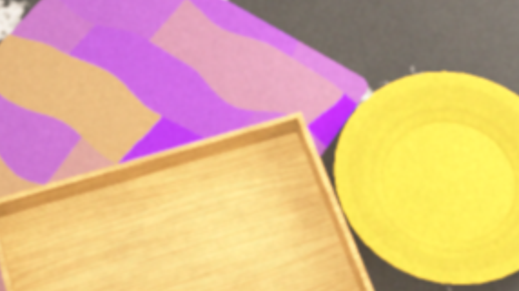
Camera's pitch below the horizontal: 62°
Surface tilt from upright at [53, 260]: 90°
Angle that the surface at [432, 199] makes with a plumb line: 90°
